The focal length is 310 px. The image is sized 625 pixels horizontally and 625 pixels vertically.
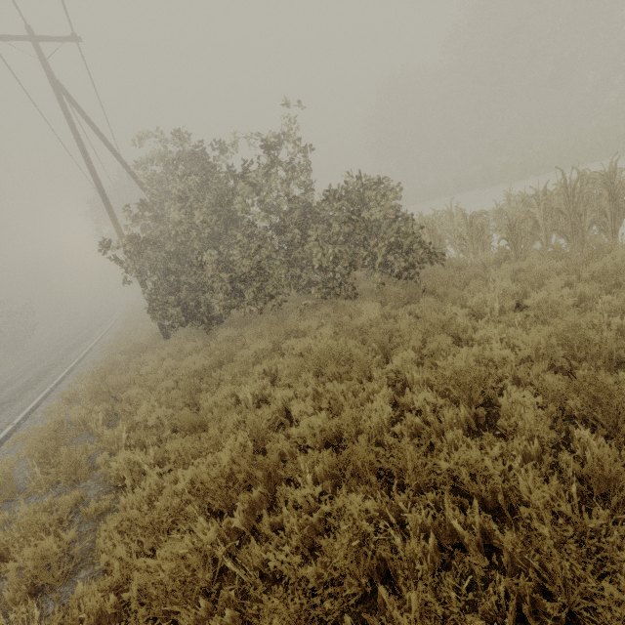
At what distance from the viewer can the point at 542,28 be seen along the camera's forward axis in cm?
2369

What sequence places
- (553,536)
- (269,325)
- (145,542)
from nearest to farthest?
(553,536) < (145,542) < (269,325)

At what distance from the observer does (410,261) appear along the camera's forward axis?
8.27 metres

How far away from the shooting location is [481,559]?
2471 mm

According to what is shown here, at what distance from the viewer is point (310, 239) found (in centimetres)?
885

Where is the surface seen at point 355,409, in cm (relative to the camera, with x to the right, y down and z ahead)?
(60, 135, 434)

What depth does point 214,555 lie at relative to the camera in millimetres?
3219

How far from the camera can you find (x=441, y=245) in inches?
386

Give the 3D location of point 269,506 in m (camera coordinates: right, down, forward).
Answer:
(-0.53, 2.34, 3.78)

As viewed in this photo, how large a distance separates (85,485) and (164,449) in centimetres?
153

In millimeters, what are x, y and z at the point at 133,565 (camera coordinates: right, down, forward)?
(-1826, 2582, 3184)

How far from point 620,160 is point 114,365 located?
27623 mm

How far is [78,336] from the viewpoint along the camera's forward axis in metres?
28.5

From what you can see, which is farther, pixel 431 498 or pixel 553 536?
pixel 431 498

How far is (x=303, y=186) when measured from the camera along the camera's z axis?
9.05 meters

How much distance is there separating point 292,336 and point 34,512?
5604 mm

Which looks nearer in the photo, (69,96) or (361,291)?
(361,291)

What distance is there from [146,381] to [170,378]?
885mm

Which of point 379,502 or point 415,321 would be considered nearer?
point 379,502

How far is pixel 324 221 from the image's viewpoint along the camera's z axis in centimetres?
1012

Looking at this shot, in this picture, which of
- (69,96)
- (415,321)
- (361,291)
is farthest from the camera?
(69,96)
